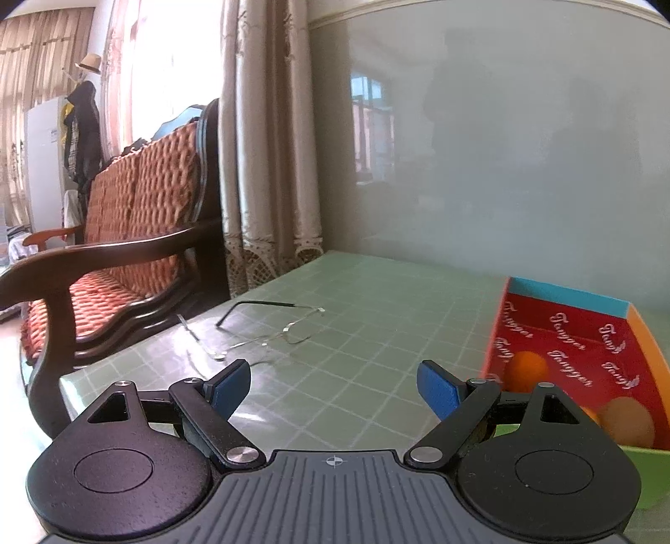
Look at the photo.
- From where this photo was taken, how far away is pixel (408, 120) (centimetres)?
- Pixel (408, 120) sits about 50.6 centimetres away.
- How far does the camera sit from pixel (564, 289) (centimetres)?
- Close to 28.3 centimetres.
- How far is pixel (556, 283) away from pixel (556, 75) (centimetres)?
- Approximately 35.8 centimetres.
- Depth of pixel (556, 75) from the viewer (centimetres)?
- About 32.0 centimetres from the camera.
- How far is pixel (549, 291) away from pixel (564, 289) (centimetres)?
- Estimated: 1.9 centimetres.
